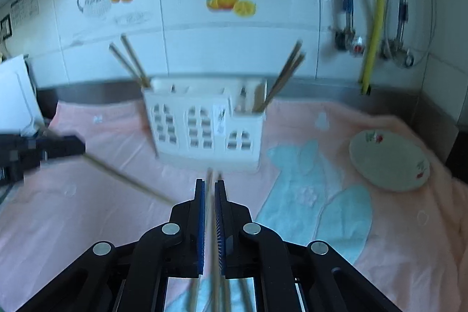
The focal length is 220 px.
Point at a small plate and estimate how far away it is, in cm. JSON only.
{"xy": [389, 160], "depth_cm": 32.0}
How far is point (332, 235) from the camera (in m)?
0.24
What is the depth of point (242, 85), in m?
0.35
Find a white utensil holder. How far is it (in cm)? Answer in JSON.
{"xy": [204, 122], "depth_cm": 33.1}
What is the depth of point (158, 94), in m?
0.33
